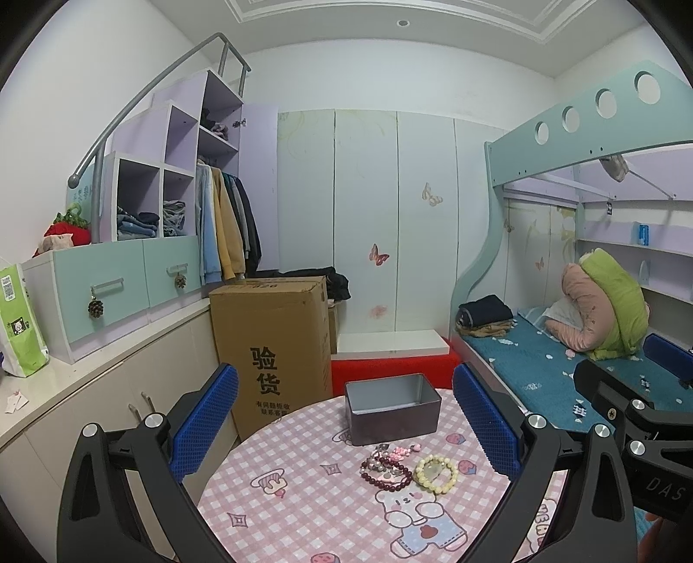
is the spot at pixel column 160, row 296 further away than 500 mm from cam
True or false? -> True.
Roughly how far is the spot at pixel column 449, row 106 from the spot at pixel column 488, row 482 in the actual scene? Give it in millimetres. -> About 2017 mm.
Determine the distance from the spot at pixel column 208, row 79 to the spot at pixel column 405, row 233. Give it in millimetres. -> About 1513 mm.
What's the camera's distance to the spot at pixel column 195, row 116? Give it in millimetres. -> About 932 mm.
Estimate how far from the lens the spot at pixel column 398, row 205 is. Give it in millimetres. -> About 1598 mm.
